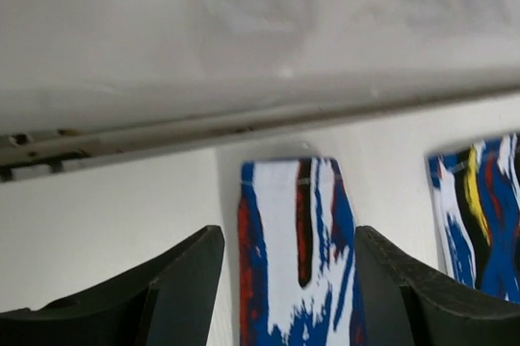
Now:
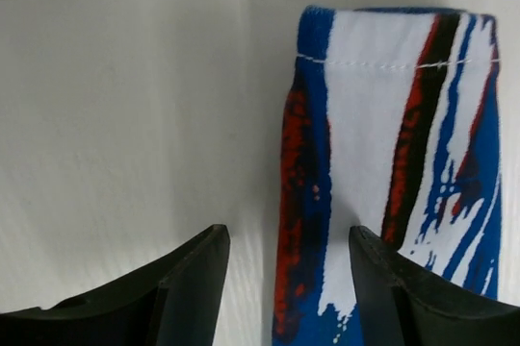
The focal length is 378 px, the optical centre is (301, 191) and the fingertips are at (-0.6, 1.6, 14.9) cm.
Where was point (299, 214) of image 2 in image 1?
[250, 265]
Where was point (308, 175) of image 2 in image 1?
[252, 241]
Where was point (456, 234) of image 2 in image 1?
[340, 270]
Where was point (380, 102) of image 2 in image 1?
[285, 201]
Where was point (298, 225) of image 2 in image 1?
[250, 272]
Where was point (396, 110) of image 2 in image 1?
[291, 203]
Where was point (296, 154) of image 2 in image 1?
[245, 230]
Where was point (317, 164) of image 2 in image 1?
[256, 235]
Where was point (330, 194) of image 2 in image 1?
[266, 251]
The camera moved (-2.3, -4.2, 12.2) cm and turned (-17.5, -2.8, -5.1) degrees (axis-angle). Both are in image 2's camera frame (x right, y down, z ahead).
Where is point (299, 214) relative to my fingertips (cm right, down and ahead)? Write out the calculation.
Same point in image 1: (250, 265)
Lens distortion: small
Corrected for the turn = (250, 265) rotated by (17.5, 2.8, 5.1) degrees = (268, 145)
Disparity in y = 145 - 214 = -69 px
Pixels from centre = 145 - 191 = -46 px
Depth = (focal length · move down - pixels from centre · move ahead) / disparity = (378 · (-4.2) - (-46) · 12.2) / (-69) = (-1587.6 - (-561.2)) / (-69) = -1026.4 / (-69) = 14.9 cm
Right of the camera = (x - centre x) · depth / focal length = (299 - 301) · 14.9 / 378 = -0.1 cm
Down from the camera = (y - centre y) · depth / focal length = (214 - 191) · 14.9 / 378 = 0.9 cm
From the fingertips = (right, down, depth) - fingertips = (-0.1, 0.9, 14.9) - (-0.6, 1.6, 14.9) = (0.5, -0.7, 0.0) cm
Is that point where the fingertips would close? yes
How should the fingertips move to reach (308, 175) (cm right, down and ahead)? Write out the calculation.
Same point in image 1: (252, 241)
Lens distortion: small
Corrected for the turn = (252, 241) rotated by (17.5, 2.8, 5.1) degrees = (271, 121)
Disparity in y = 121 - 175 = -54 px
Pixels from centre = 121 - 191 = -70 px
Depth = (focal length · move down - pixels from centre · move ahead) / disparity = (378 · (-4.2) - (-70) · 12.2) / (-54) = (-1587.6 - (-854)) / (-54) = -733.6 / (-54) = 13.6 cm
Right of the camera = (x - centre x) · depth / focal length = (308 - 301) · 13.6 / 378 = 0.3 cm
Down from the camera = (y - centre y) · depth / focal length = (175 - 191) · 13.6 / 378 = -0.6 cm
From the fingertips = (right, down, depth) - fingertips = (0.3, -0.6, 13.6) - (-0.6, 1.6, 14.9) = (0.9, -2.2, -1.3) cm
Is that point where the fingertips would close? no
